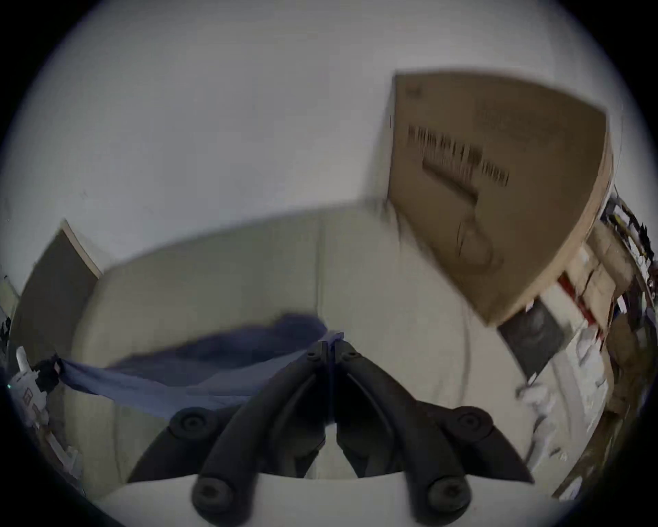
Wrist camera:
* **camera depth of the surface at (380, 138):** 551 mm
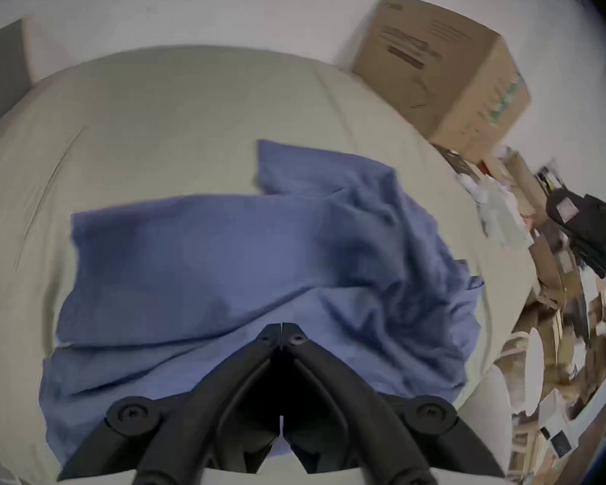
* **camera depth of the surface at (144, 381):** 113 mm
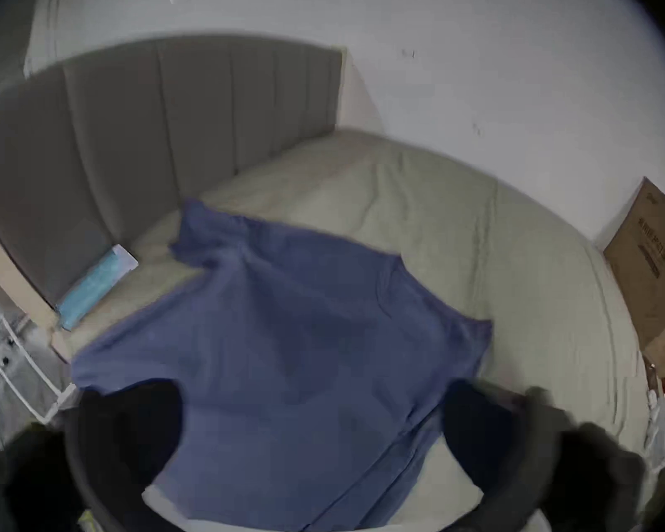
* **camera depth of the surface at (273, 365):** 218 mm
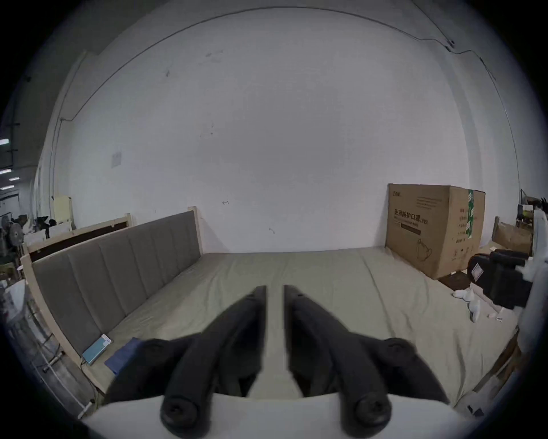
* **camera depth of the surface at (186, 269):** 931 mm
